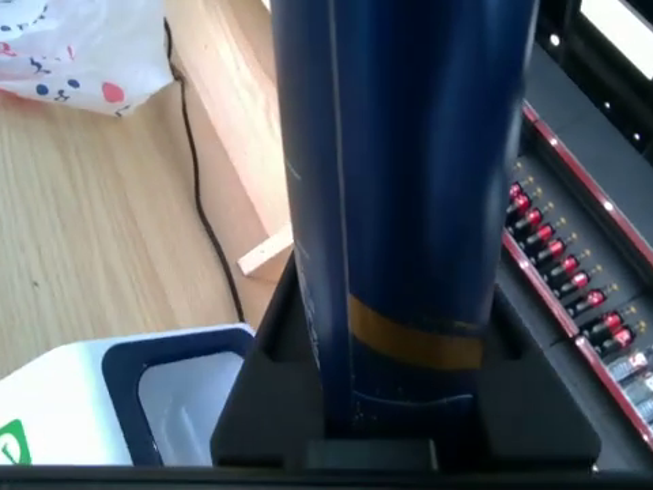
Q: what's the real distance the surface at (x=237, y=396) to the scanner at (x=117, y=402)
(A) 11.3 cm
(B) 7.3 cm
(C) 4.7 cm
A: A
Q: Looking at this photo, would you say the blue pouch at (x=406, y=177) is nearer to the camera than the scanner at (x=117, y=402)?
(A) No
(B) Yes
A: B
Q: What's the spatial distance between the blue pouch at (x=406, y=177) and the surface at (x=357, y=335)?
(A) 4.9 cm
(B) 2.4 cm
A: B
Q: Can you tell how far the surface at (x=518, y=249) is from the camera?
(A) 342.9 cm
(B) 198.1 cm
A: B
Q: how far away is the surface at (x=25, y=79) from the surface at (x=340, y=434)
(A) 31.8 cm
(B) 15.7 cm
A: A
Q: Estimate how far from the lens the surface at (x=237, y=396) is.
(A) 14.9 cm
(B) 3.4 cm
(C) 31.4 cm
(D) 7.1 cm
A: D
Q: distance from camera to the surface at (x=25, y=79)?
(A) 28.6 cm
(B) 14.0 cm
A: A
